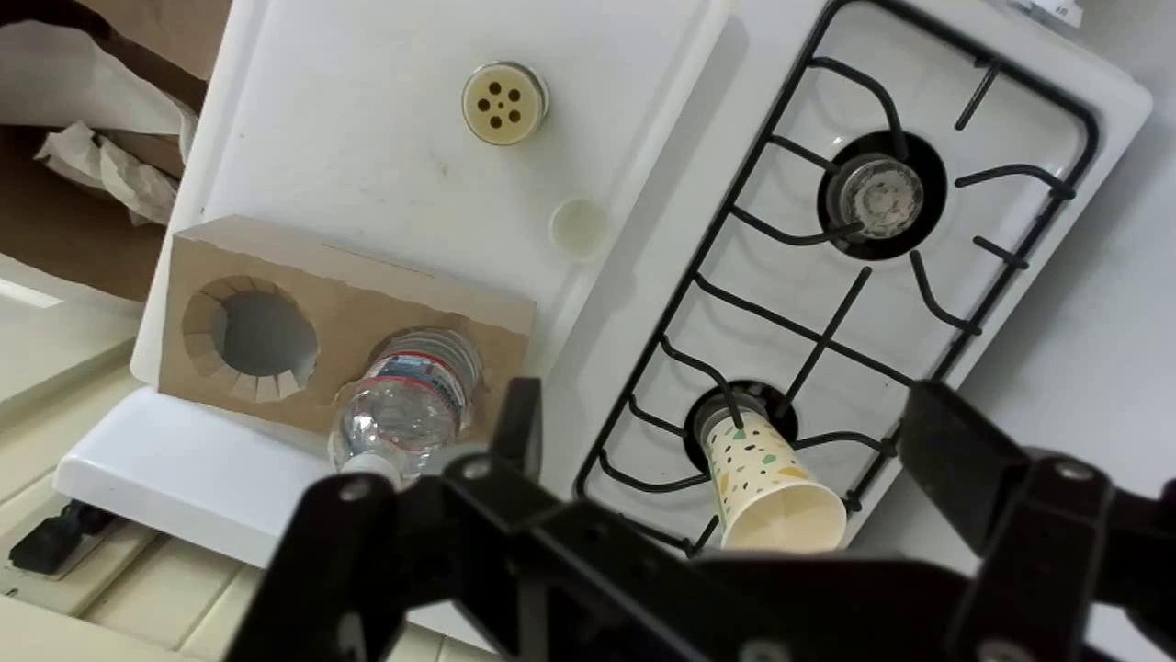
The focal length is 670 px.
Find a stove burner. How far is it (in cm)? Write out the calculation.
Pixel: (884, 194)
Endpoints: (882, 131), (882, 259)
Span in pixels = 259 - 131 = 128 px
Actual span ≈ 9.9 cm
Depth = focal length × actual span / span in pixels = 670 × 9.9 / 128 = 51.8 cm
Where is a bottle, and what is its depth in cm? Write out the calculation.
Pixel: (401, 419)
Endpoints: (363, 376), (453, 443)
Span in pixels = √((453 - 363)² + (443 - 376)²) = 112 px
Actual span ≈ 6.1 cm
Depth = focal length × actual span / span in pixels = 670 × 6.1 / 112 = 36.5 cm
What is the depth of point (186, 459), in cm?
50.2
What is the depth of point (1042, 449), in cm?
53.1
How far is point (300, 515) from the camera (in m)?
0.102
